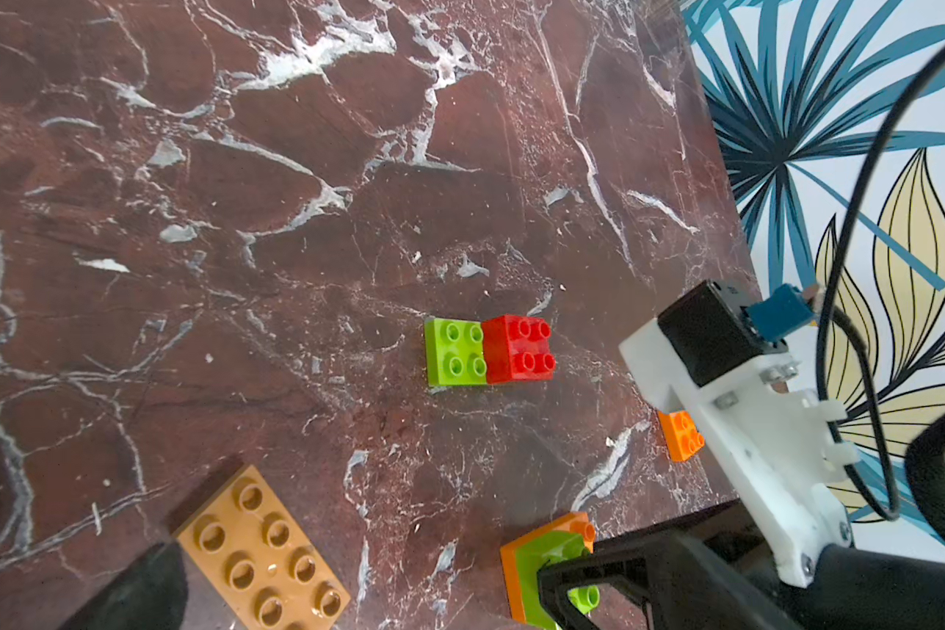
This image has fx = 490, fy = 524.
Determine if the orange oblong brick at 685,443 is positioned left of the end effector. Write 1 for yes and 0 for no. 0
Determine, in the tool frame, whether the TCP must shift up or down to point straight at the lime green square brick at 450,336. For pointing at the lime green square brick at 450,336, the required vertical shift in the end effector's frame is down.
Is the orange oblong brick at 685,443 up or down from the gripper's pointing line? In the end effector's frame, the vertical direction toward the orange oblong brick at 685,443 is down.
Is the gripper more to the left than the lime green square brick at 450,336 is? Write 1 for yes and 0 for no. 1
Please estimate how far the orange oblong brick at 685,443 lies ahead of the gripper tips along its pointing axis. In the pointing direction, the distance still to close between the jaws and the orange oblong brick at 685,443 is 21.6 cm.
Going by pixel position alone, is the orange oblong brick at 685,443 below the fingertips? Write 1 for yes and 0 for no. 0.
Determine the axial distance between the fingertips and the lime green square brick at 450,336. The approach depth from the fingertips to the lime green square brick at 450,336 is about 14.9 cm.
